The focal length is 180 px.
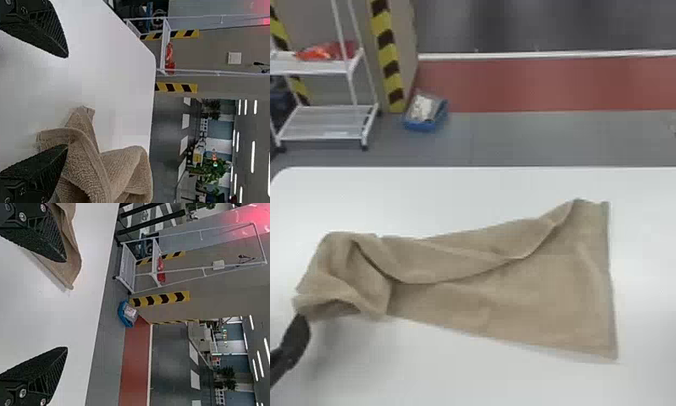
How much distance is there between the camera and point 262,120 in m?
6.409

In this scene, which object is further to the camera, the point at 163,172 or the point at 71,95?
the point at 163,172

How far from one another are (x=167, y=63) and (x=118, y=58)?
167.9 cm

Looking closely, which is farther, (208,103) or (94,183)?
(208,103)

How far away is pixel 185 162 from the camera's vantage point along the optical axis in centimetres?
784.5

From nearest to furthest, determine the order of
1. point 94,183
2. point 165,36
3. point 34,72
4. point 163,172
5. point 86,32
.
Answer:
point 94,183 < point 34,72 < point 86,32 < point 165,36 < point 163,172

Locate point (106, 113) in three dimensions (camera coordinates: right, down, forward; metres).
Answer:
(-0.050, 0.022, 0.328)

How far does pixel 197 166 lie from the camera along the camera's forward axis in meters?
8.397

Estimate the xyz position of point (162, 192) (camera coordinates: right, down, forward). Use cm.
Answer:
(65.0, 214.9, 430.2)

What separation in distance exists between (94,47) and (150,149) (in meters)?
3.135

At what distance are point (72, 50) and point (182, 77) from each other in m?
1.964

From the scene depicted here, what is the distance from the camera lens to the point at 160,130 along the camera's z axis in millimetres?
3857

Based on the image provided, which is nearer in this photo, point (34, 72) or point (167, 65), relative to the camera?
point (34, 72)

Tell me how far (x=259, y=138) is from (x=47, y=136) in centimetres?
802.3

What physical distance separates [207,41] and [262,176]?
611.5 centimetres

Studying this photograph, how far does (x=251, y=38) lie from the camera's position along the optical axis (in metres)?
1.846

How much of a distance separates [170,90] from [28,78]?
2.059 meters

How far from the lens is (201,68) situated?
2.029 m

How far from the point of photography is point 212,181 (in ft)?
26.669

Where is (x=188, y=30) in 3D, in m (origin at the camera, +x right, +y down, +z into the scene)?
(0.631, -0.841, 2.127)

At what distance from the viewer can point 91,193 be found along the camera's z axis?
0.563ft

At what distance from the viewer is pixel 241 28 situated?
1.897 m

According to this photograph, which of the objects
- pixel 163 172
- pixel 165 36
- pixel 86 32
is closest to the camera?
pixel 86 32
